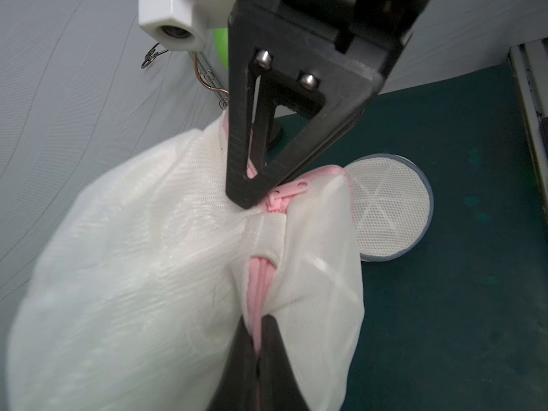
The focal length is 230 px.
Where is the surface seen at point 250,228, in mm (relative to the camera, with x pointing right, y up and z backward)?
(-12, -10, -110)

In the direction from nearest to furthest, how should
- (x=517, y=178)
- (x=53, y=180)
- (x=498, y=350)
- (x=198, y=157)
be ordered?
(x=198, y=157) < (x=498, y=350) < (x=517, y=178) < (x=53, y=180)

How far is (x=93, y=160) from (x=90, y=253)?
21.45 inches

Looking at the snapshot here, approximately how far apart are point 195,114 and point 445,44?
66.7 cm

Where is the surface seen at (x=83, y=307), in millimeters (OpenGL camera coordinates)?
(-71, -35, -82)

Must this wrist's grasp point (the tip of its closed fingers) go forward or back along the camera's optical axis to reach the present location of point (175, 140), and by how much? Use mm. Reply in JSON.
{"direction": "forward", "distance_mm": 21}

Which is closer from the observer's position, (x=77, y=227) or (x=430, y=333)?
(x=77, y=227)

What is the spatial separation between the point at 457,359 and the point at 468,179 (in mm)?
245

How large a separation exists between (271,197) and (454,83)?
0.587 meters

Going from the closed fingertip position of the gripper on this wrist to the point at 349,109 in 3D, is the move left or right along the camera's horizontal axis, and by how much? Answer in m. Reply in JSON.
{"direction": "right", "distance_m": 0.037}

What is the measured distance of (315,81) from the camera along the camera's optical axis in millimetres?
97

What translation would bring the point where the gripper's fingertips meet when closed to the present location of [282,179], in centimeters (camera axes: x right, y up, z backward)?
(1.0, 5.9, -1.0)

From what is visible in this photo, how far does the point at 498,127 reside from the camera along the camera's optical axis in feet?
1.340

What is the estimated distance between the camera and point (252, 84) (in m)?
0.107

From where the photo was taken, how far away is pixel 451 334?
0.296 m

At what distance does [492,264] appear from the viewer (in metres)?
0.315

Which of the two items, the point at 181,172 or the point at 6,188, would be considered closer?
the point at 181,172

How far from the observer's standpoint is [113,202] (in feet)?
0.319

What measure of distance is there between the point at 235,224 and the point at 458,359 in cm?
32.4

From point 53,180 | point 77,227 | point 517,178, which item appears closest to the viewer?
point 77,227

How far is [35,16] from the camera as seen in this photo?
0.403 metres

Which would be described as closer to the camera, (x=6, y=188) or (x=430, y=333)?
(x=430, y=333)

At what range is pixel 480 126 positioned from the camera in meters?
0.424

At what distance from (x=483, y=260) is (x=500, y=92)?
1.043ft

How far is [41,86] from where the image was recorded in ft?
1.363

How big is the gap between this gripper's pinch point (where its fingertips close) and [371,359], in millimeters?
288

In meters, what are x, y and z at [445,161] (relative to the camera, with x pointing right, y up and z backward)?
(0.293, 0.072, -0.416)
